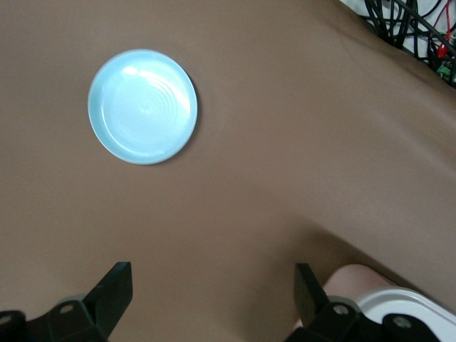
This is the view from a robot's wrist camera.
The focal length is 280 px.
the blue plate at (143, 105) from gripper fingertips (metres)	0.378
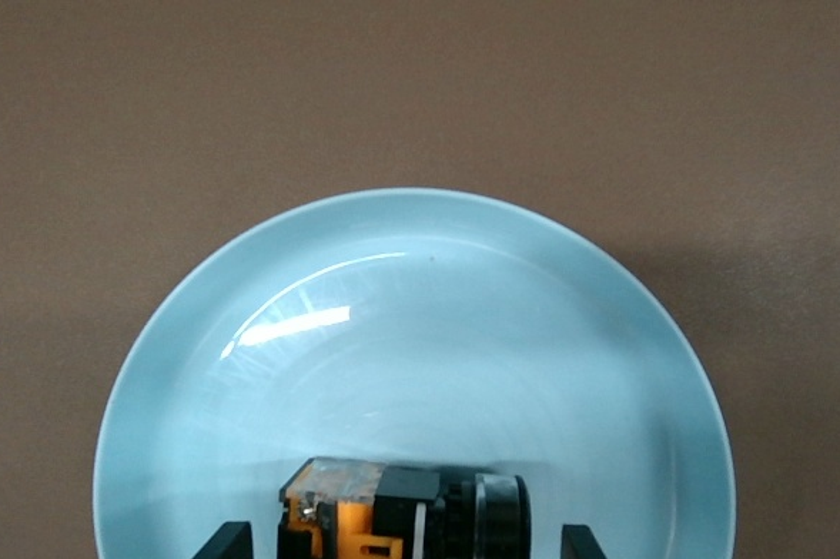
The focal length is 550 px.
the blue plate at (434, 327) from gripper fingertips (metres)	0.069
